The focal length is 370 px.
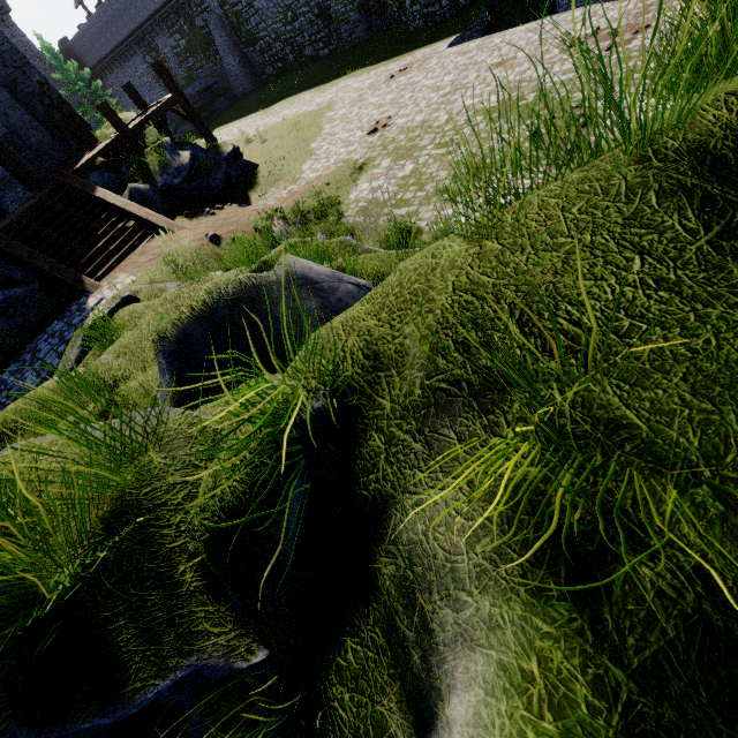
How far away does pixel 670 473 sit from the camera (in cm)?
113

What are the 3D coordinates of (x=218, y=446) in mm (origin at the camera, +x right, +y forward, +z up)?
(-996, 2443, -515)

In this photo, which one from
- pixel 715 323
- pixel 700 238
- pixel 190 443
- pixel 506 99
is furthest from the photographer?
pixel 506 99

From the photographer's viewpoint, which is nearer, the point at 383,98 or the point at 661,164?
the point at 661,164

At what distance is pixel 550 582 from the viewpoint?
3.86 feet

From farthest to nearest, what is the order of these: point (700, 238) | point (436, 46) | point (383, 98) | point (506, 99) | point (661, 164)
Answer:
1. point (436, 46)
2. point (383, 98)
3. point (506, 99)
4. point (661, 164)
5. point (700, 238)

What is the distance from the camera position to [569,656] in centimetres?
105

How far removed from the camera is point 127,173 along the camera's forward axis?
1402 centimetres

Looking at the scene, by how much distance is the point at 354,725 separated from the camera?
64.5 inches

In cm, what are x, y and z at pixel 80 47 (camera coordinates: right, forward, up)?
(-3170, 4050, 3525)

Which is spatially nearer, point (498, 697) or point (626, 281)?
point (498, 697)

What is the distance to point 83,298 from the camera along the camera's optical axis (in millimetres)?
10969

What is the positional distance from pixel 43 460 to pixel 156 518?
123 centimetres

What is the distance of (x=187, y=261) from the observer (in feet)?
34.4

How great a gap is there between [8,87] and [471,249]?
23289 mm

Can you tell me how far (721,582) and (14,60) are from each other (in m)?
25.0

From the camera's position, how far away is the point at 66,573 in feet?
6.34

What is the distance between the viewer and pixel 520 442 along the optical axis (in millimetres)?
1407

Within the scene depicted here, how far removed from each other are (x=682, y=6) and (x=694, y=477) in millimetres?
3083

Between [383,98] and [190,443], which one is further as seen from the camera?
[383,98]

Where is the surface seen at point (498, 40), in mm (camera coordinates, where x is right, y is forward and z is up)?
(5067, 14414, 12815)

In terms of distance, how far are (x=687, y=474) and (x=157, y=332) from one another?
4.31 m

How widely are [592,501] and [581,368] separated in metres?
0.47
